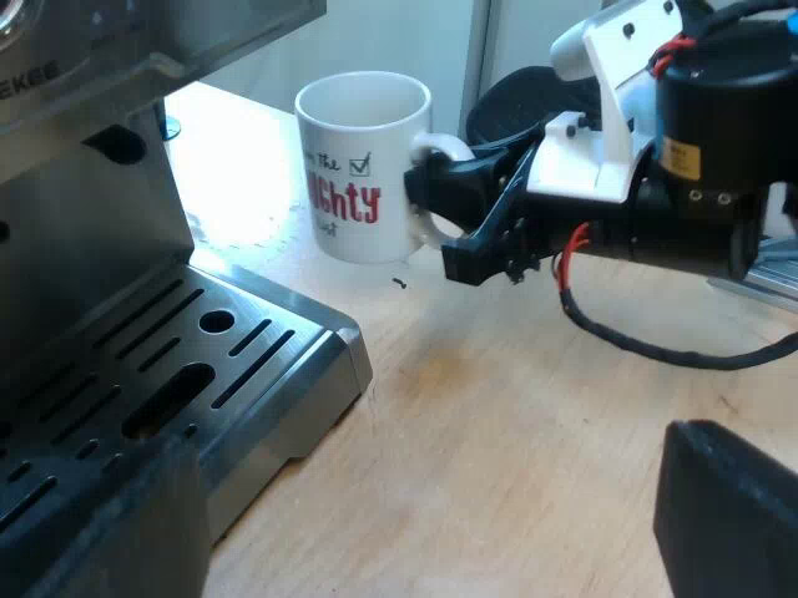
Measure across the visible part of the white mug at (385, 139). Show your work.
Actual size: about 11.8 cm
Opposite edges: (375, 71), (403, 258)
Size in the image = sqrt((403 - 375)^2 + (258 - 71)^2) = 189 px
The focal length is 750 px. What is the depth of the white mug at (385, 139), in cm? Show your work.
Distance from the camera = focal length * actual size / size in the image = 750 * 11.8 / 189 = 46.8 cm
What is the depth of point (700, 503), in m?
0.104
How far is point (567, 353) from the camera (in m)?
0.501
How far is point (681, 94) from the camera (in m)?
0.298
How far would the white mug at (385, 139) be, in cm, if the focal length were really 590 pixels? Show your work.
Distance from the camera = focal length * actual size / size in the image = 590 * 11.8 / 189 = 36.8 cm
